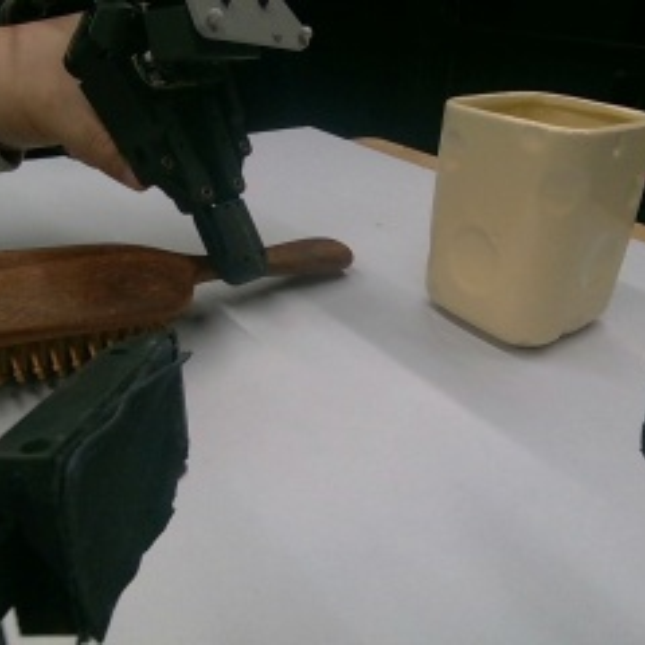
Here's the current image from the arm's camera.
The cup at (544, 154) is approximately 3.8 inches in width.
The distance from the camera to the cup at (544, 154) is 9.5 inches.
